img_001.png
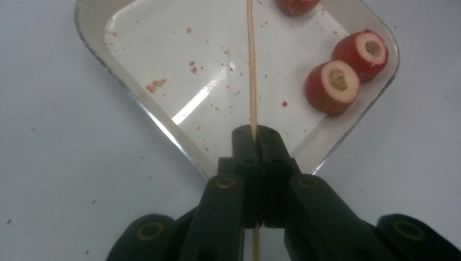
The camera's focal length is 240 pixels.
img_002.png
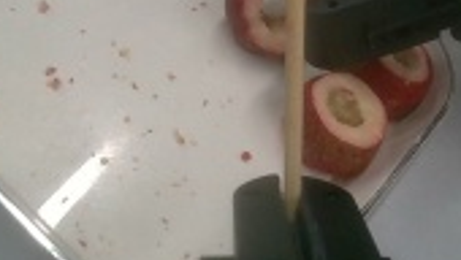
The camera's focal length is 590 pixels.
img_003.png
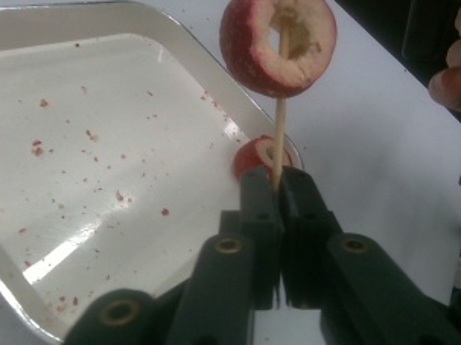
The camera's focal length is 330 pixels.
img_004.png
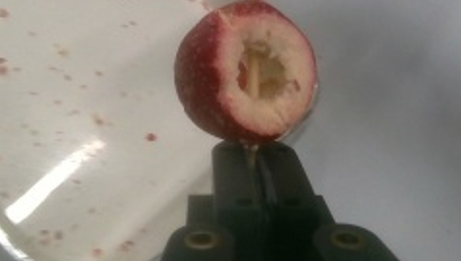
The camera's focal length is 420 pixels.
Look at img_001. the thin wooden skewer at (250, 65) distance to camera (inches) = 5.7
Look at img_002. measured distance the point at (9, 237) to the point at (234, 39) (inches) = 3.8
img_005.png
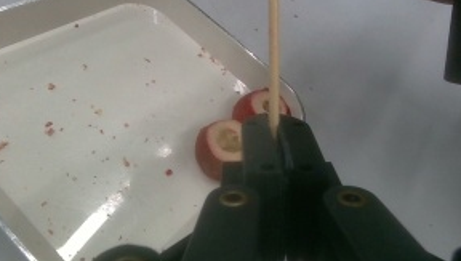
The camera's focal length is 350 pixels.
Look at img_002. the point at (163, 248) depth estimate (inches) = 6.0
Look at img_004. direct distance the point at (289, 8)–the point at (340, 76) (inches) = 2.0
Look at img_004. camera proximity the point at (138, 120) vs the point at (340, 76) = point at (138, 120)
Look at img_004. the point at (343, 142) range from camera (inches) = 8.4
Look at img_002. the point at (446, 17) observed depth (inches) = 6.5
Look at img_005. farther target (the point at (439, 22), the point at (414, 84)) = point at (439, 22)
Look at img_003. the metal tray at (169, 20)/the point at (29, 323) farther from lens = metal tray at (169, 20)
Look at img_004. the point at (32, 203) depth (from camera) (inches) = 5.0
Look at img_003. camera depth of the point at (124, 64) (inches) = 7.4
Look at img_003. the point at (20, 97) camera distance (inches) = 5.8
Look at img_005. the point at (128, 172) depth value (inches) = 6.4
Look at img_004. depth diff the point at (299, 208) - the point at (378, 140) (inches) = -5.7
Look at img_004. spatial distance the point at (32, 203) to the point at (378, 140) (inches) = 6.8
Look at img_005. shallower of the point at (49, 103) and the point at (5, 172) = point at (5, 172)
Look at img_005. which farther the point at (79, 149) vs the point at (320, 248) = point at (79, 149)
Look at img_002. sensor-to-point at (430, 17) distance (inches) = 6.5
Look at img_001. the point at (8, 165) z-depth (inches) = 4.4
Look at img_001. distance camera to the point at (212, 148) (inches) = 5.1
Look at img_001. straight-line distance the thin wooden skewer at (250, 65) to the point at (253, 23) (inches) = 1.2
